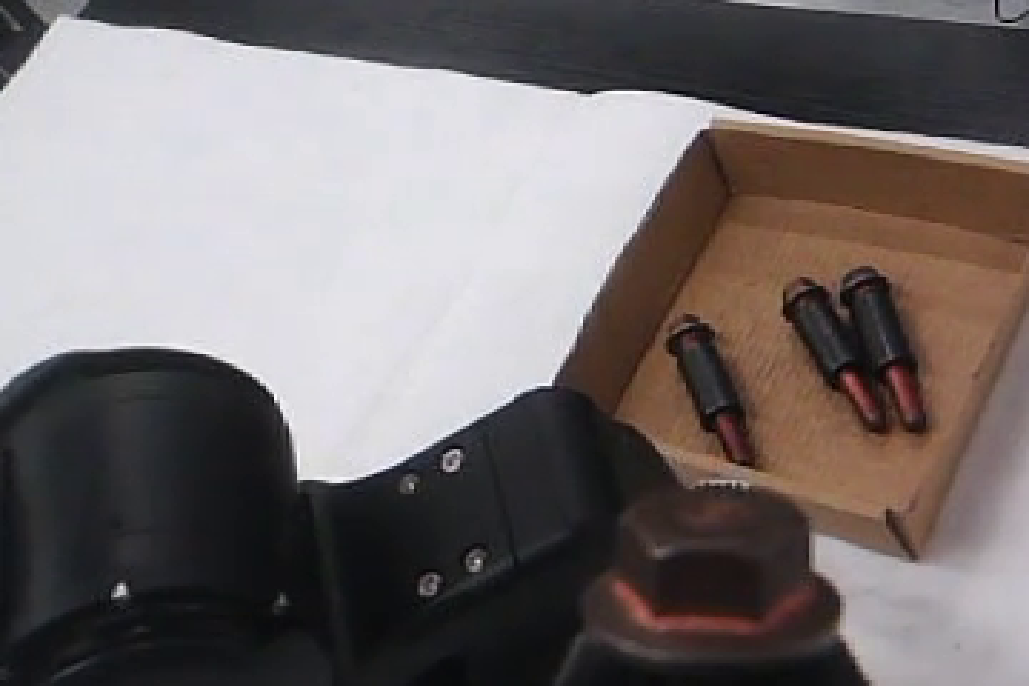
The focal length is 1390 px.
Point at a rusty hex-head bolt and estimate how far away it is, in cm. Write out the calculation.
Pixel: (713, 578)
Edges: (607, 574), (816, 574)
Span in the image = 816 − 607 = 209 px
Actual span ≈ 1.6 cm
Distance from the camera = focal length × actual span ÷ span in the image = 1390 × 1.6 ÷ 209 = 10.6 cm
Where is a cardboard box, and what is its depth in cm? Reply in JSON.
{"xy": [761, 207], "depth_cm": 61.8}
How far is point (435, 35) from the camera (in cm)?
76.7
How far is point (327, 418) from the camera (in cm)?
63.6
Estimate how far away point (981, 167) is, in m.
0.542
